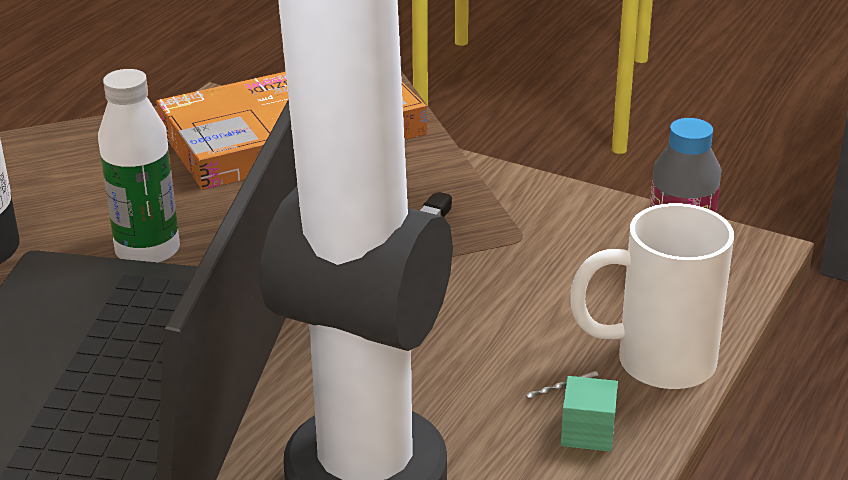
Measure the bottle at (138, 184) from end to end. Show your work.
Real span ~ 14.7 cm
Edge pixels: (124, 69), (148, 261)
Span in pixels = sqrt((148 - 124)**2 + (261 - 69)**2) = 193 px
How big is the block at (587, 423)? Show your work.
Real span ~ 4.4 cm
Edge pixels: (585, 448), (592, 378)
Span in pixels = sqrt((592 - 585)**2 + (448 - 378)**2) = 70 px
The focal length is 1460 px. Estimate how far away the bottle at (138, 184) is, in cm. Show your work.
Depth = focal length * real span / span in pixels = 1460 * 14.7 / 193 = 111.2 cm
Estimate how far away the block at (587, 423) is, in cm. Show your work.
Depth = focal length * real span / span in pixels = 1460 * 4.4 / 70 = 91.8 cm
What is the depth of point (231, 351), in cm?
85.0
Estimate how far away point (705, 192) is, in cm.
104.6
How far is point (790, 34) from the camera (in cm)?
312.9
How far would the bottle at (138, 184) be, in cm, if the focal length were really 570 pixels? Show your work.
Depth = focal length * real span / span in pixels = 570 * 14.7 / 193 = 43.4 cm
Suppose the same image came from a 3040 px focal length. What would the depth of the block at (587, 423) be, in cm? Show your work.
Depth = focal length * real span / span in pixels = 3040 * 4.4 / 70 = 191.1 cm
